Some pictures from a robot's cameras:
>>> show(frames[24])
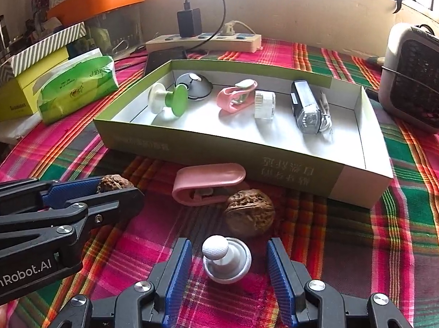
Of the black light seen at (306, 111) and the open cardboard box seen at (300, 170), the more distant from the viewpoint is the black light.
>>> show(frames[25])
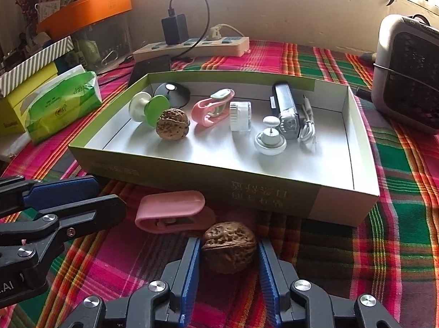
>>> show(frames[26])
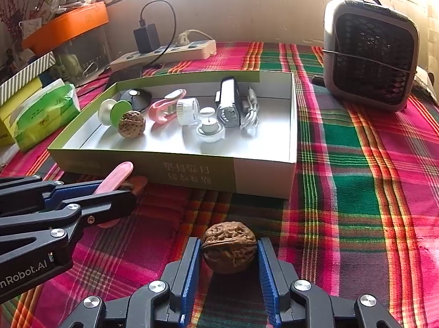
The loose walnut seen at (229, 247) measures 2.9 cm across.
